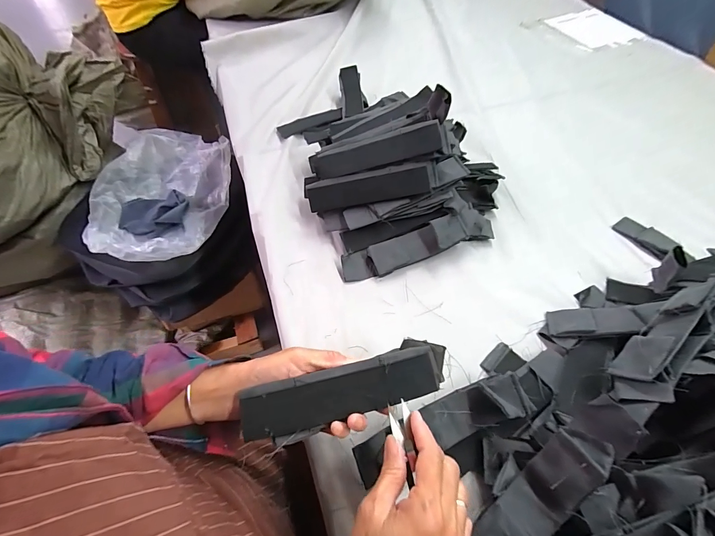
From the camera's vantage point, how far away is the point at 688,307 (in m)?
0.359

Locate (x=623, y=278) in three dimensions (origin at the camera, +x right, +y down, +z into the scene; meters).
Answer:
(0.394, 0.015, 0.511)

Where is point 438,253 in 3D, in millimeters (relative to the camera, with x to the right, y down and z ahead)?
(125, -23, 533)

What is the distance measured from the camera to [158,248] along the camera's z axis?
2.493 feet

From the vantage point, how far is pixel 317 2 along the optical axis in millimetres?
1035

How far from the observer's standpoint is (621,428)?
0.970ft

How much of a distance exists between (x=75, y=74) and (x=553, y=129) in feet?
3.993

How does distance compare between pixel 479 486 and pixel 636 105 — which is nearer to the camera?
pixel 479 486

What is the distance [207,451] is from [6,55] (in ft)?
3.818

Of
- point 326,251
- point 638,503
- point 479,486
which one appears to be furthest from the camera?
point 326,251

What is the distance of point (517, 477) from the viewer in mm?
331

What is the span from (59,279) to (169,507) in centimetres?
142.8

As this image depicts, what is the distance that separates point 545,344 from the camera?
45.4 centimetres

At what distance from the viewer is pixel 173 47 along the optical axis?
4.010 ft

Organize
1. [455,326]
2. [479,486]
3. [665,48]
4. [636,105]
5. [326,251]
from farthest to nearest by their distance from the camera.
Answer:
1. [665,48]
2. [636,105]
3. [326,251]
4. [455,326]
5. [479,486]

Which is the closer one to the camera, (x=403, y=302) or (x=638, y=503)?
(x=638, y=503)

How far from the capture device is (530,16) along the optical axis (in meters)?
1.105

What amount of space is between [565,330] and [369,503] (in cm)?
33.7

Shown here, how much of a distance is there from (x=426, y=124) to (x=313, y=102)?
40.4 centimetres

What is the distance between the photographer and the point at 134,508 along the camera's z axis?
0.179 m

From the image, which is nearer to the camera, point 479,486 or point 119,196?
point 479,486

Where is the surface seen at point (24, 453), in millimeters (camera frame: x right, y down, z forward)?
(-151, 84, 156)

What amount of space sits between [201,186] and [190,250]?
0.219 meters
